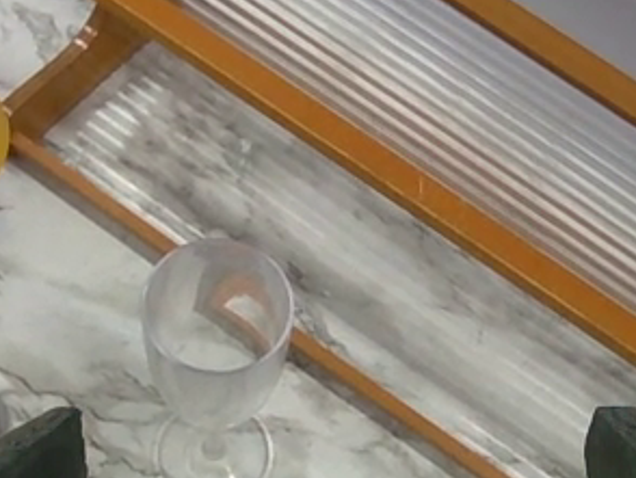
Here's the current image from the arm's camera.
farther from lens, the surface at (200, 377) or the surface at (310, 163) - the surface at (310, 163)
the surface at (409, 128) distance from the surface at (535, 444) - 237 mm
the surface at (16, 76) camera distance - 593 mm
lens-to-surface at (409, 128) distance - 610 mm
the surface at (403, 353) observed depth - 530 mm
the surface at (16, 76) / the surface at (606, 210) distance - 409 mm
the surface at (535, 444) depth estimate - 511 mm
